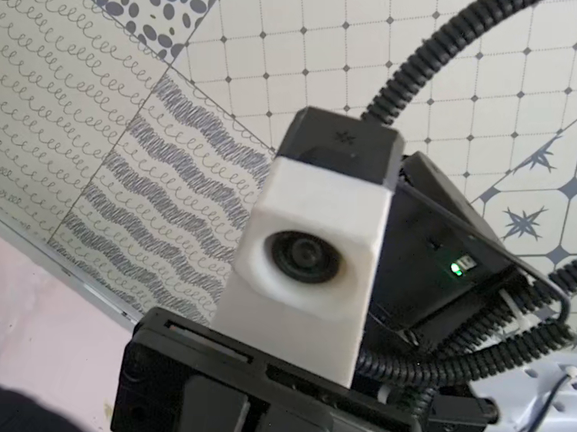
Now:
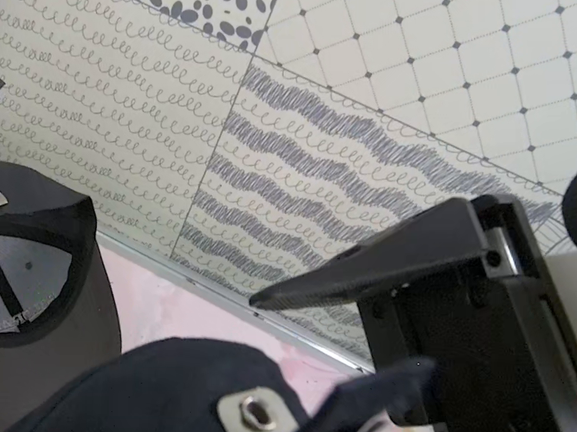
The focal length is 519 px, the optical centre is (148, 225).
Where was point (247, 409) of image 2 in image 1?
moved
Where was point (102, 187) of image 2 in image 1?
out of view
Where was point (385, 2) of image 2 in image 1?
[297, 53]
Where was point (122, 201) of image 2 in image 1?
[8, 176]
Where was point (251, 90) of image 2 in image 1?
[161, 99]
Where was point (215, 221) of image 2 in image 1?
[100, 217]
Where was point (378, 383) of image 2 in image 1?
moved
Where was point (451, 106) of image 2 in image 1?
hidden
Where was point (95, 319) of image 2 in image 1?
out of view
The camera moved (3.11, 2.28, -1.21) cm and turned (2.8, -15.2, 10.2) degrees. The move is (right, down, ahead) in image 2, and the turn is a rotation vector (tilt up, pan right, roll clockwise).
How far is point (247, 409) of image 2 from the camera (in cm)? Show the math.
In image 1: it moved, so can't triangulate
Depth ≈ 10.0 cm
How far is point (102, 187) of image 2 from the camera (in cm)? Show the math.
In image 1: out of view, so can't triangulate
Depth ≈ 73.9 cm
